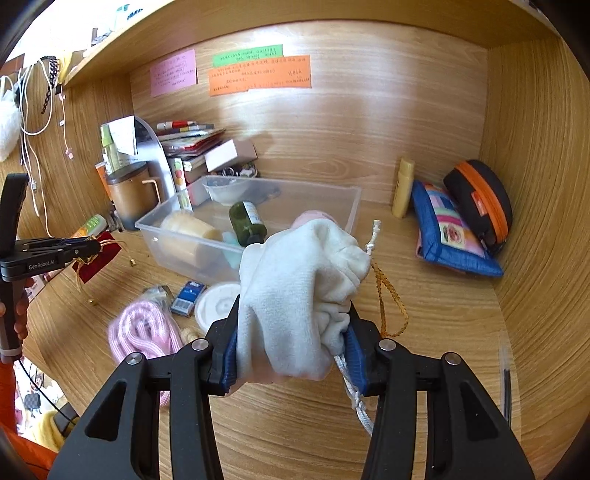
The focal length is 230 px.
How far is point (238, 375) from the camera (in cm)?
7.4
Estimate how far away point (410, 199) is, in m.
0.346
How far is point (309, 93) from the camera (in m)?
0.330
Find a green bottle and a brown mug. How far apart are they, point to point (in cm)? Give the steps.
Green bottle: pixel (250, 230), depth ~ 28.1 cm
Brown mug: pixel (134, 195), depth ~ 33.1 cm
Difference across the image ~ 24.2 cm
Depth difference = 33.1 - 28.1 = 5.0 cm
Distance = sqrt(difference across the image**2 + depth difference**2) = sqrt(24.2**2 + 5.0**2) = 24.7 cm
